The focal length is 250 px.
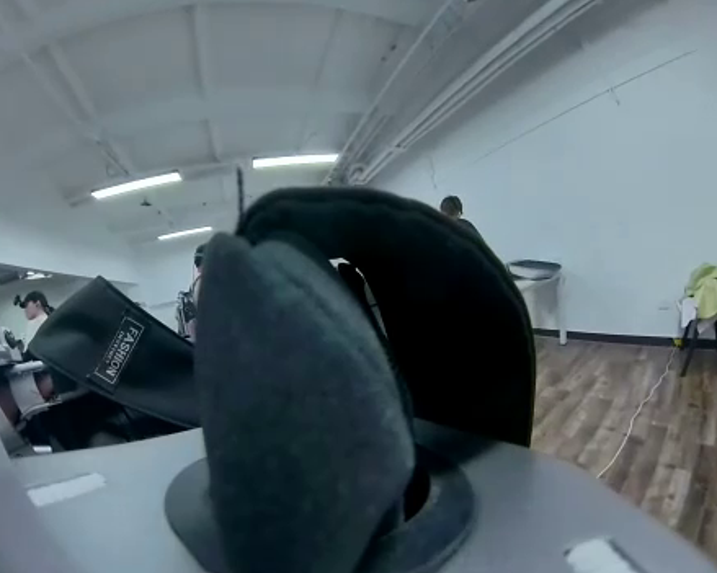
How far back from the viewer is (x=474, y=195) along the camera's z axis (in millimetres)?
2941

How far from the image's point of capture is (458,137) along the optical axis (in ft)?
9.455

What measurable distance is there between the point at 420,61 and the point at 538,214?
234.1cm

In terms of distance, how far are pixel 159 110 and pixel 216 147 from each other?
115.4 centimetres

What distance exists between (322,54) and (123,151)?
3146 mm

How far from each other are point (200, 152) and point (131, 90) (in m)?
1.603

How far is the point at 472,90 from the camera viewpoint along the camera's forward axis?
209.7 centimetres

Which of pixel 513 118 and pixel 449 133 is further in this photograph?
pixel 449 133

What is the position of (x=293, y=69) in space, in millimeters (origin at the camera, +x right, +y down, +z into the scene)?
(-734, -2704, 2357)

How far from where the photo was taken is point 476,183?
2876 millimetres

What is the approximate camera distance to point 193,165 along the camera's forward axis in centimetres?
333.1

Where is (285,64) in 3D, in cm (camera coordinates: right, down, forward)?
(-80.8, -268.8, 224.3)

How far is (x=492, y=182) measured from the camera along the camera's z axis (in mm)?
2668

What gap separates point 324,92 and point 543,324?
4076mm

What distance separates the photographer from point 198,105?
2312mm

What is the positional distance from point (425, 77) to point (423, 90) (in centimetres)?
18.4

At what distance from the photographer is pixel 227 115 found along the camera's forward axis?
2.689m

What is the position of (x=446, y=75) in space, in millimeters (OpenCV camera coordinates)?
(1202, -2634, 2488)

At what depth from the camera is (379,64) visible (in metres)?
2.634

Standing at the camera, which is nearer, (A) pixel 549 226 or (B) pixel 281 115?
(A) pixel 549 226
